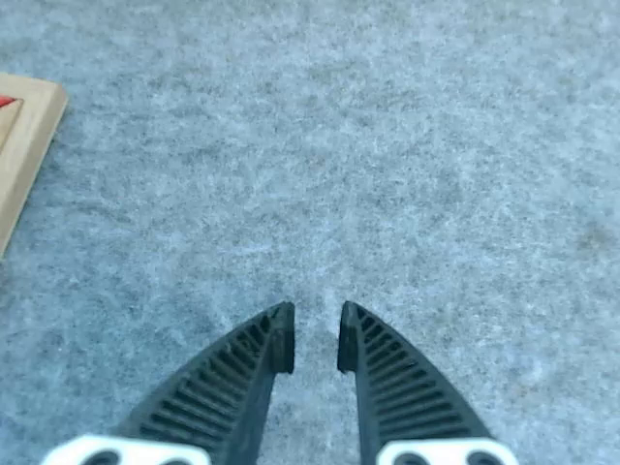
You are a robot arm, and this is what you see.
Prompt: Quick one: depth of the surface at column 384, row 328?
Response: 0.11m

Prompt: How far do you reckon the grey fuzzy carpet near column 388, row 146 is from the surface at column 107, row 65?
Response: 0.12m

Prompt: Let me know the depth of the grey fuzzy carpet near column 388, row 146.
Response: 0.18m

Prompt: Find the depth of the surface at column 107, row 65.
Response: 0.18m

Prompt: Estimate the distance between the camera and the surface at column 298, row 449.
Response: 0.14m

